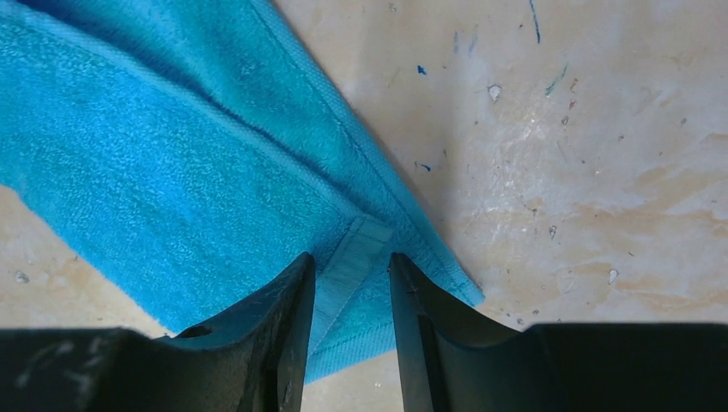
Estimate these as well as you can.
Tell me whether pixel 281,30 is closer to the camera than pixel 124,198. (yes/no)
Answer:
yes
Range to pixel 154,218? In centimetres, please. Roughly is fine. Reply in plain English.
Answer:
The camera is separated from pixel 154,218 by 16 cm.
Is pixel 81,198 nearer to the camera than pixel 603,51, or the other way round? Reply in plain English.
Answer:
Measured from the camera, the closer of pixel 603,51 and pixel 81,198 is pixel 603,51.
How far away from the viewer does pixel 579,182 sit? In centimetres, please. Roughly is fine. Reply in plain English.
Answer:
In this image, the depth of pixel 579,182 is roughly 13 cm.
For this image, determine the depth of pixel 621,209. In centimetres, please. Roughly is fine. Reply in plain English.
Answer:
The depth of pixel 621,209 is 13 cm.
